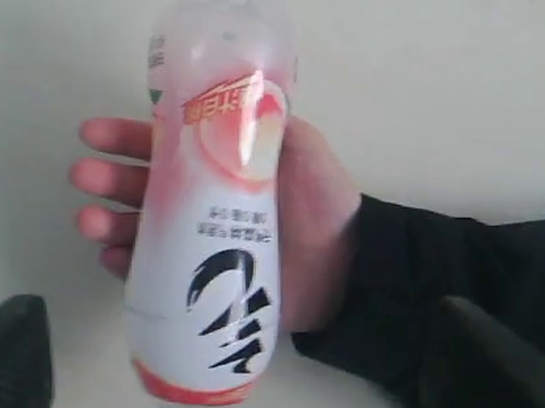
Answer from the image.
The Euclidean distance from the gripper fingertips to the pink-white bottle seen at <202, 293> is 73 mm.
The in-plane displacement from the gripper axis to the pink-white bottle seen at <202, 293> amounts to 11 mm left and 29 mm down.
